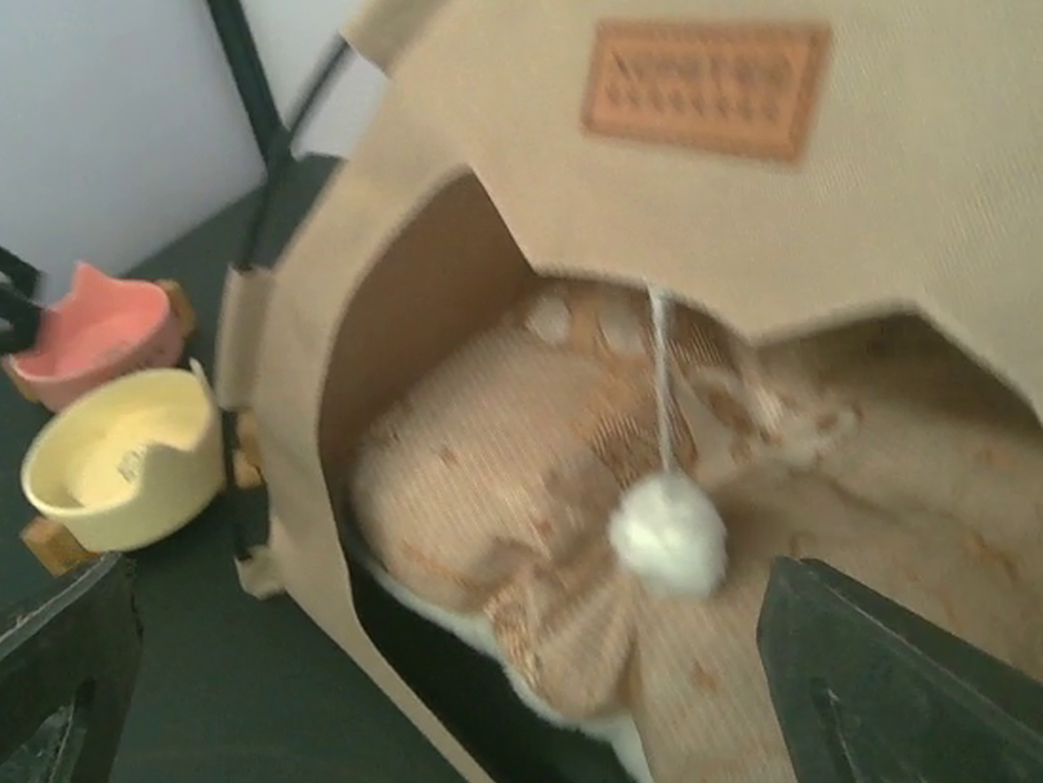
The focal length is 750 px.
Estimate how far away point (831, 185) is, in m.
0.162
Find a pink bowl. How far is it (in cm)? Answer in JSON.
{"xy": [116, 327], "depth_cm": 63.4}
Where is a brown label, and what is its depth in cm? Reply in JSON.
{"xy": [732, 90], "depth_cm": 17.8}
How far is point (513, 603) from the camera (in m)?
0.316
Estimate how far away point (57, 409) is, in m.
0.568
